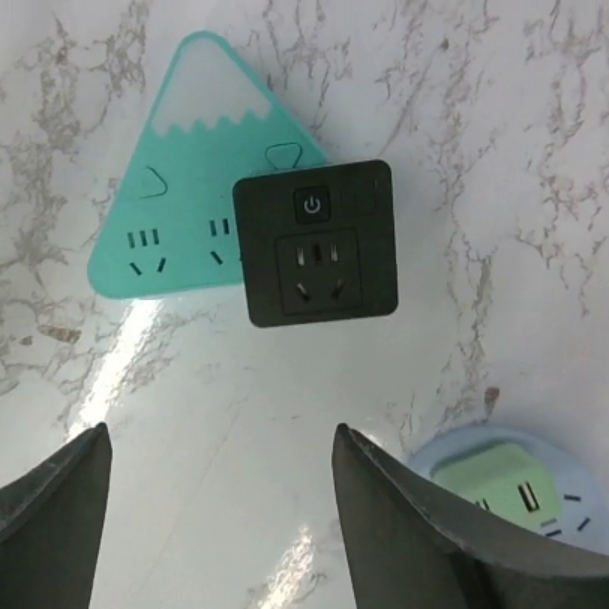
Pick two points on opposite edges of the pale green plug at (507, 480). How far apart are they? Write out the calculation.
Physical size ~ 4.6 cm
Edges: (462, 456), (562, 510)
Size in the image = sqrt((562 - 462)**2 + (510 - 456)**2) = 114 px
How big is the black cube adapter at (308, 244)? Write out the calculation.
Physical size ~ 5.7 cm
Edges: (242, 251), (394, 236)
Size in the image = sqrt((394 - 242)**2 + (251 - 236)**2) = 153 px
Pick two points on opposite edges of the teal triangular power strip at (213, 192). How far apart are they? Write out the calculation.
Physical size ~ 10.6 cm
Edges: (173, 291), (260, 81)
Size in the image = sqrt((260 - 173)**2 + (291 - 81)**2) = 227 px
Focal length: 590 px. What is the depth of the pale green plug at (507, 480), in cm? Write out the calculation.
Depth = focal length * physical size / size in the image = 590 * 4.6 / 114 = 23.8 cm
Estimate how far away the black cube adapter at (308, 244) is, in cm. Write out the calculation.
Depth = focal length * physical size / size in the image = 590 * 5.7 / 153 = 22.0 cm
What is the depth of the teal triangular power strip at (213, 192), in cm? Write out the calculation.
Depth = focal length * physical size / size in the image = 590 * 10.6 / 227 = 27.6 cm
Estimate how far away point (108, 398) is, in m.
0.338
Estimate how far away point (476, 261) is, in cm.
30.0
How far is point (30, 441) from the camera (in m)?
0.349
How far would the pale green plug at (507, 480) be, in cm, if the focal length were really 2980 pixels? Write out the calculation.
Depth = focal length * physical size / size in the image = 2980 * 4.6 / 114 = 120.2 cm
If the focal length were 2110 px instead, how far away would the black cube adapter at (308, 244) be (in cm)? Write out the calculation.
Depth = focal length * physical size / size in the image = 2110 * 5.7 / 153 = 78.6 cm
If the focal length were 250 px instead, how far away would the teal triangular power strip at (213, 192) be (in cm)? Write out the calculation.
Depth = focal length * physical size / size in the image = 250 * 10.6 / 227 = 11.7 cm
